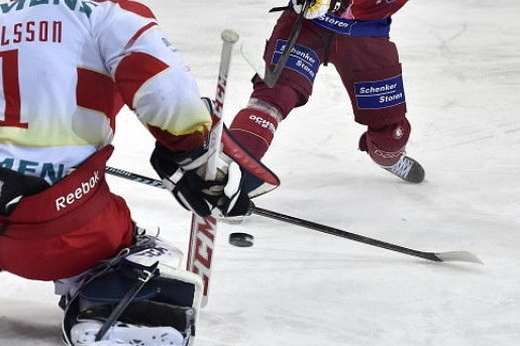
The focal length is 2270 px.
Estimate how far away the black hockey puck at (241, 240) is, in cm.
587.1
